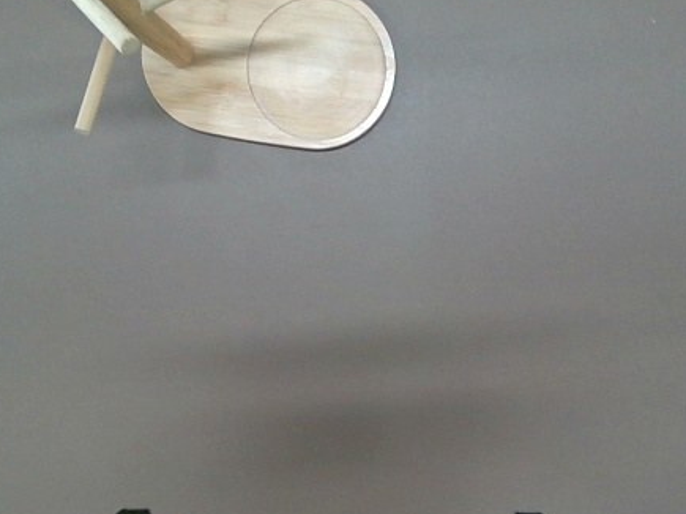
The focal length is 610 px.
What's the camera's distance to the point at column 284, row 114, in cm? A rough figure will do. It's roughly 54 centimetres from the lens.
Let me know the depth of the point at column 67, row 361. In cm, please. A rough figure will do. About 58 centimetres.
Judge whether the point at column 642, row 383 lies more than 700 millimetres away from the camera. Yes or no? No.
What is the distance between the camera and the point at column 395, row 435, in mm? I'd estimate 569 millimetres.
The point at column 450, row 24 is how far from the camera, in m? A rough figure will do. I'd say 0.53 metres.
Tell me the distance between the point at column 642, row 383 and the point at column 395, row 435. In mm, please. roughly 237 millimetres
